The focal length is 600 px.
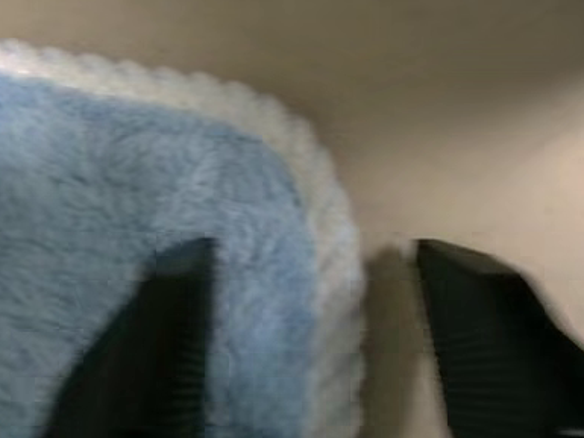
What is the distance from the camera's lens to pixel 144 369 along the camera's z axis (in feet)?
0.22

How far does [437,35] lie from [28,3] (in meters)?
0.07

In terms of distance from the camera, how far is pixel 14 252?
0.308 feet

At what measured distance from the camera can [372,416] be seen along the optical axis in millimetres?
94

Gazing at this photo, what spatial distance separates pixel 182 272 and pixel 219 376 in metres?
0.02

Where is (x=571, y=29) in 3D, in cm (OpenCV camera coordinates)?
(5.2, -3.6, 11.4)

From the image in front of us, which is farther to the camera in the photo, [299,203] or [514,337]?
[299,203]

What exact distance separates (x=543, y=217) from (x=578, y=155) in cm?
1.4

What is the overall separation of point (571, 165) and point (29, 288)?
3.76 inches

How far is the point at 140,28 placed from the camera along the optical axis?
106mm

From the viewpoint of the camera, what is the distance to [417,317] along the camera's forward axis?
3.95 inches

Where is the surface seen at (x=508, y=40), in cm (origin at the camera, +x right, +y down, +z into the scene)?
(4.0, -3.3, 11.2)

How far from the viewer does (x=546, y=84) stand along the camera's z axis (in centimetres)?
11.2

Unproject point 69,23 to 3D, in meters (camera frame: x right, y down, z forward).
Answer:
(-0.040, -0.036, 0.105)

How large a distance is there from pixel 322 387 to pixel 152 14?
7.1cm

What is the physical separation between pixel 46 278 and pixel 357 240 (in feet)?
0.17

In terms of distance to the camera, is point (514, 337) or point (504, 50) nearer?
point (514, 337)

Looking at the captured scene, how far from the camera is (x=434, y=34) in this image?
0.362 ft

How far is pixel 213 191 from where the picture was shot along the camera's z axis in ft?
0.33

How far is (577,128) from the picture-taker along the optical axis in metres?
0.11
